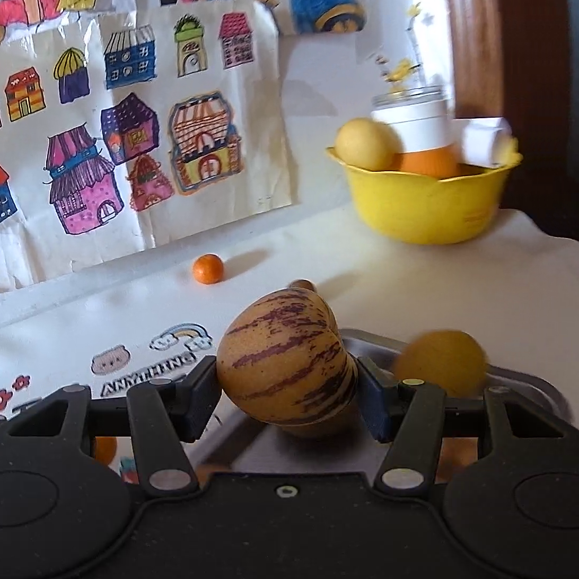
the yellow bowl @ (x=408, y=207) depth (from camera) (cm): 36.6
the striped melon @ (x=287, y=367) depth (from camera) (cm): 11.8
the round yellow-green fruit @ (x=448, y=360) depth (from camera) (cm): 20.8
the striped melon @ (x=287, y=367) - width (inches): 1.7
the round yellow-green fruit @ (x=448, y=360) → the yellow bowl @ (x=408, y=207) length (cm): 19.5
